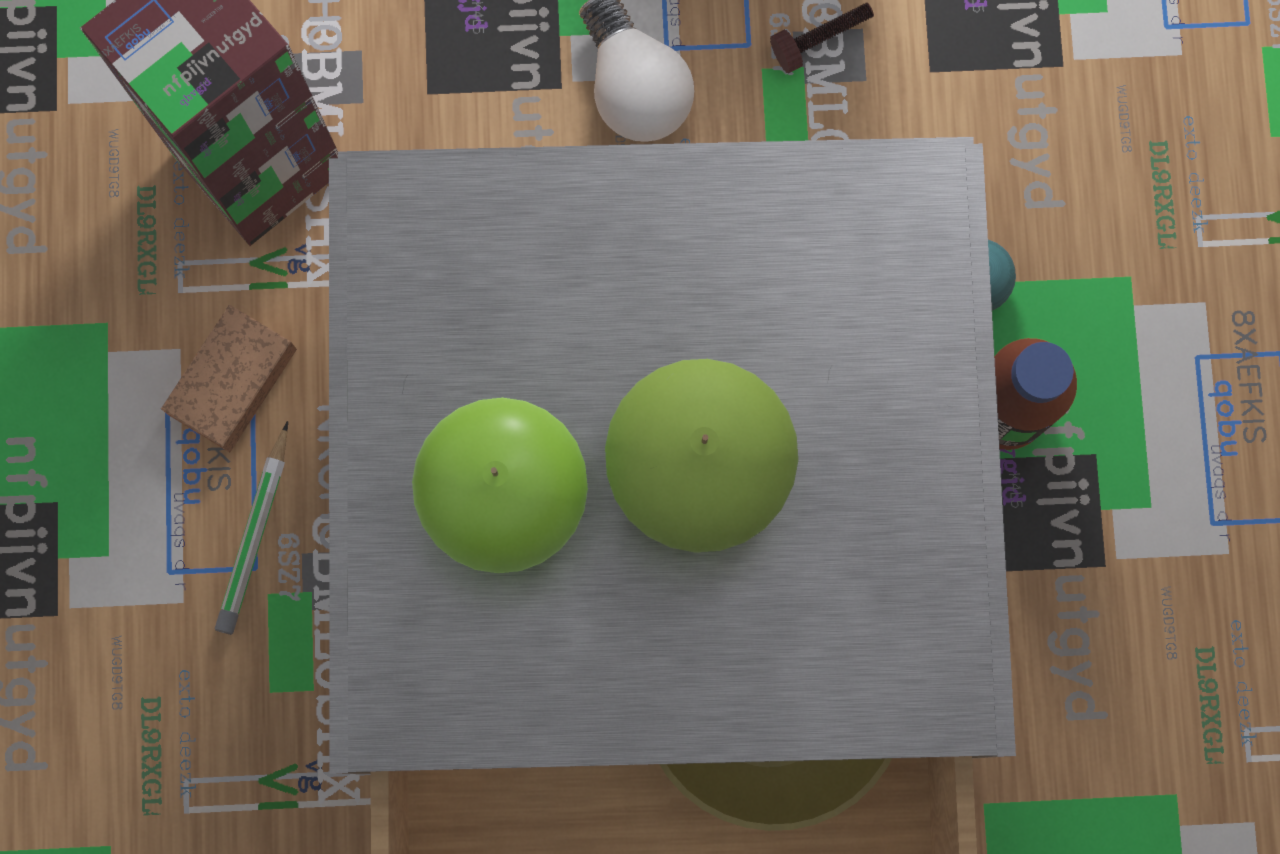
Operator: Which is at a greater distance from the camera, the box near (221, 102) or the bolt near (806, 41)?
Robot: The bolt.
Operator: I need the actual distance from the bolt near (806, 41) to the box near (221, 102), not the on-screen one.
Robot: 36.9 cm.
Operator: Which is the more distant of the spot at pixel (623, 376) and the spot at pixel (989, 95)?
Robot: The spot at pixel (989, 95).
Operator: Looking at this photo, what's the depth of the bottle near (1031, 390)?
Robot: 109.3 cm.
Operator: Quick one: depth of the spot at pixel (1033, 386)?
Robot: 109.3 cm.
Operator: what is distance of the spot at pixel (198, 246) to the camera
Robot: 121.9 cm.
